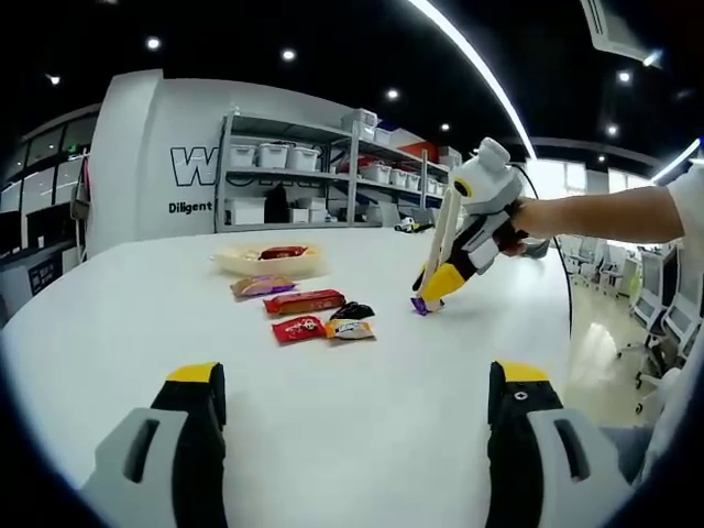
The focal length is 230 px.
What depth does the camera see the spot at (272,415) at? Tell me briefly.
Relative to the camera, the spot at (272,415) sits at a depth of 105mm.
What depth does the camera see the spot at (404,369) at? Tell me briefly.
Relative to the camera, the spot at (404,369) sits at a depth of 156mm.
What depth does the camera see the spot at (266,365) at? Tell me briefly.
Relative to the camera, the spot at (266,365) sits at a depth of 149mm.
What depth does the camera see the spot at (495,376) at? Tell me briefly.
Relative to the camera, the spot at (495,376) sits at a depth of 90mm.
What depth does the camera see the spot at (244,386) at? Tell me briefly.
Relative to the camera, the spot at (244,386) sits at a depth of 123mm.
